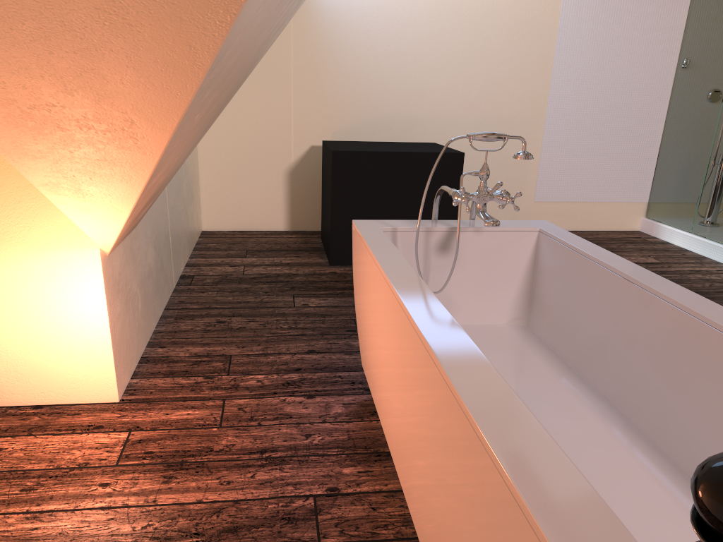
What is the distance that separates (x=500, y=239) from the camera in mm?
2407

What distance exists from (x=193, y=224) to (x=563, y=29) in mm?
3299

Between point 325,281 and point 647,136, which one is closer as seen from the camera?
point 325,281

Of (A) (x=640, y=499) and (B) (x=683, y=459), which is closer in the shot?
(A) (x=640, y=499)

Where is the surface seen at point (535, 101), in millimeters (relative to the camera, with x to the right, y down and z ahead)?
(1435, -1606, 5158)

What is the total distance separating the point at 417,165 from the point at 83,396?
8.39 ft

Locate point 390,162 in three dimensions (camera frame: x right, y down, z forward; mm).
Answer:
(190, -864, 4053)

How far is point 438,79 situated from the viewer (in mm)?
5001

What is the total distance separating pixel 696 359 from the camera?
1.51 meters

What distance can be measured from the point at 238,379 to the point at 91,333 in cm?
61

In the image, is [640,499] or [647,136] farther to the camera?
[647,136]

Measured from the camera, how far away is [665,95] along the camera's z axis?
5.28m

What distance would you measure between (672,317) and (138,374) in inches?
78.6

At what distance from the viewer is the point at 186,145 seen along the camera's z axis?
1.96m

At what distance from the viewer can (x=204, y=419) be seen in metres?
2.25

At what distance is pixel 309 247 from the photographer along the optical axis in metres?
4.72

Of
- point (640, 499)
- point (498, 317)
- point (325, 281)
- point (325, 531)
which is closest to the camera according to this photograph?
point (640, 499)

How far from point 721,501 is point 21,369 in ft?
7.60

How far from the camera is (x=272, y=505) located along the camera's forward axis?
1.82 metres

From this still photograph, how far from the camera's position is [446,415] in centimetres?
114

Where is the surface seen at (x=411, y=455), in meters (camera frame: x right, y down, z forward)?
(0.12, 0.38, 1.51)

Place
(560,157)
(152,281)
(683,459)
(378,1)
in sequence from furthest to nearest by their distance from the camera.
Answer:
(560,157)
(378,1)
(152,281)
(683,459)

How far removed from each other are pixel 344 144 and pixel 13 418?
292 centimetres
